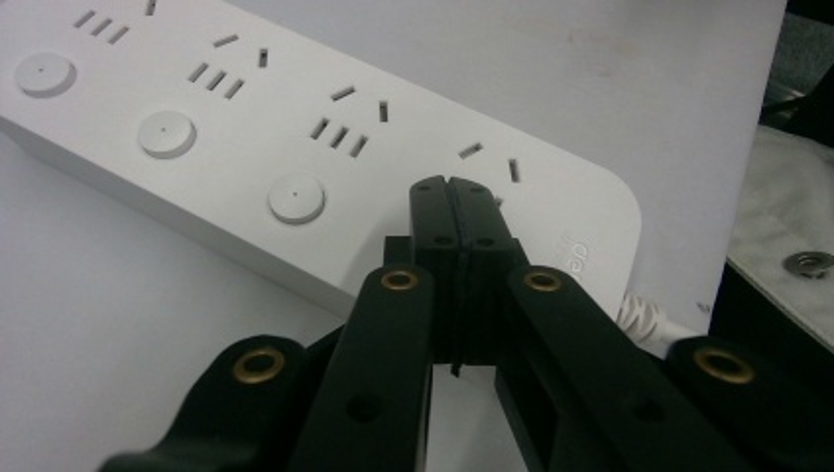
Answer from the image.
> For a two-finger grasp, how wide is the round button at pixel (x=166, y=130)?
Roughly 14 mm.
